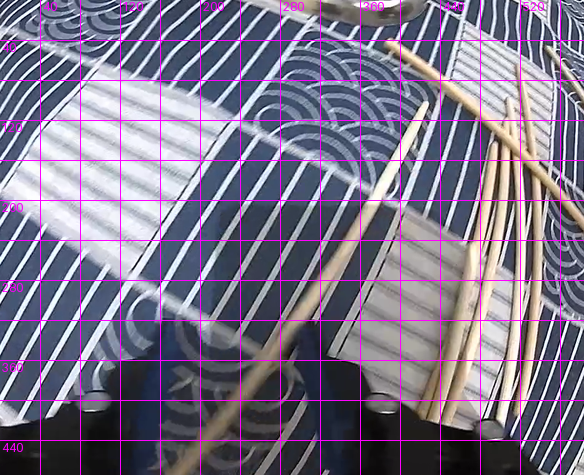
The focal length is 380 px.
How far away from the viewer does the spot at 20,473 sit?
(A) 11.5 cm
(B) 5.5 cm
(B)
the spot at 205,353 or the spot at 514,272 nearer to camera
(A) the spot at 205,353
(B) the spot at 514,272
(A)
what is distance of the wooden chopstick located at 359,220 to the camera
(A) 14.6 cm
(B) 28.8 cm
(A)
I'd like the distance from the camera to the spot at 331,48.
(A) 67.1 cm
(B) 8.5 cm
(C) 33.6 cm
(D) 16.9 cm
(D)
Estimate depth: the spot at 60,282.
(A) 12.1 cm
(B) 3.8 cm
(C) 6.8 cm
(A)
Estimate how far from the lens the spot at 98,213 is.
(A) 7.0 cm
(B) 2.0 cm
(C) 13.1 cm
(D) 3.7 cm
(C)
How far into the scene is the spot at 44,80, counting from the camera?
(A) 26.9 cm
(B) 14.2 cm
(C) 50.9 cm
(B)
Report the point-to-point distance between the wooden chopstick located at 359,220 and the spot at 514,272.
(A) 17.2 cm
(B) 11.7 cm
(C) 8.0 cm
(C)
